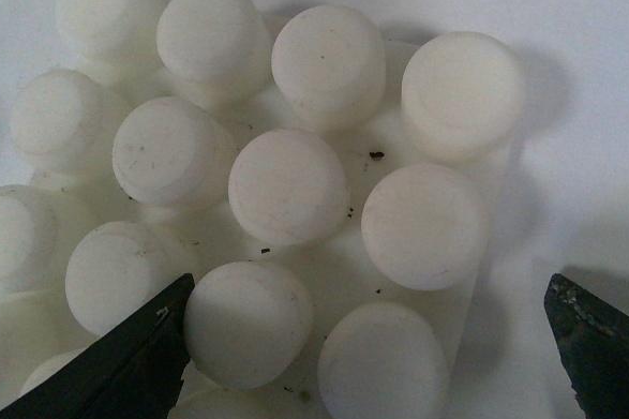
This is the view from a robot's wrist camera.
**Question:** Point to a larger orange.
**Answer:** larger orange not found

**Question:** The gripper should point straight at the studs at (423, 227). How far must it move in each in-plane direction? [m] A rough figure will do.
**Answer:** 0.01 right, 0.02 up

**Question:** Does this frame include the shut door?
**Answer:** no

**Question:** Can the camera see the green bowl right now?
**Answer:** no

